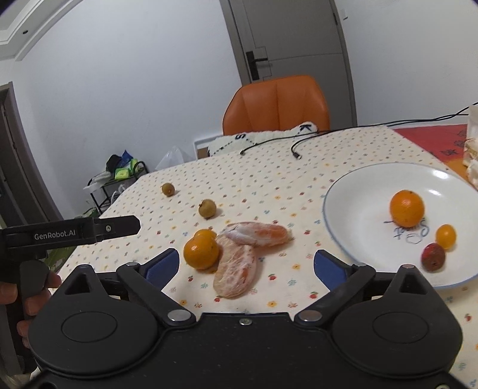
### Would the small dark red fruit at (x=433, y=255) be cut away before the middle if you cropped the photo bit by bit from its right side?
yes

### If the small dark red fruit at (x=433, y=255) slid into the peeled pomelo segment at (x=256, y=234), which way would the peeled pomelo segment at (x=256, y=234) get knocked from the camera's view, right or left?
left

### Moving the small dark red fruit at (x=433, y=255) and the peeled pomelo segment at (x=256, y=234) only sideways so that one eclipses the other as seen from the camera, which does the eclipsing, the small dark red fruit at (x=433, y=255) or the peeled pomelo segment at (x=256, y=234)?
the small dark red fruit

